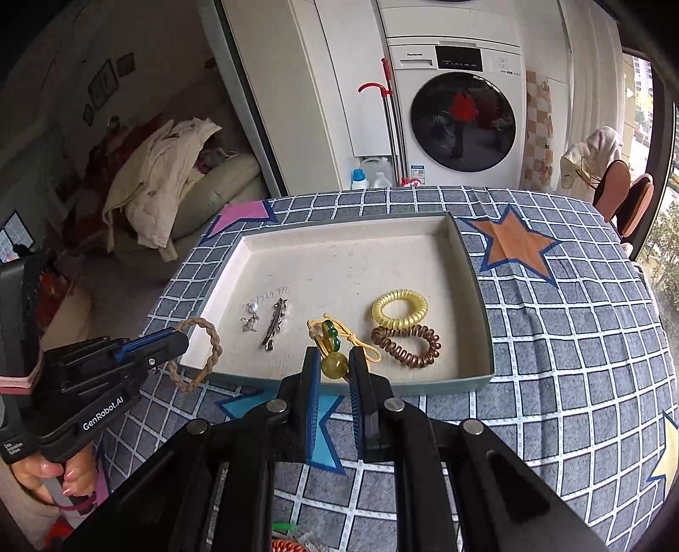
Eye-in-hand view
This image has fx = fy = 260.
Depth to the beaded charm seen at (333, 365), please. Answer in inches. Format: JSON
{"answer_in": 4.6}
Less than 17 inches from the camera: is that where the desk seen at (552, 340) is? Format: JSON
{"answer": true}
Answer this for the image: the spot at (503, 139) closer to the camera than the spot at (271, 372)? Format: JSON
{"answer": false}
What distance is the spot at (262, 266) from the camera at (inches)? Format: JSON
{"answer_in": 13.8}
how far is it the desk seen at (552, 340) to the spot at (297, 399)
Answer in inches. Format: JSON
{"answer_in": 9.8}
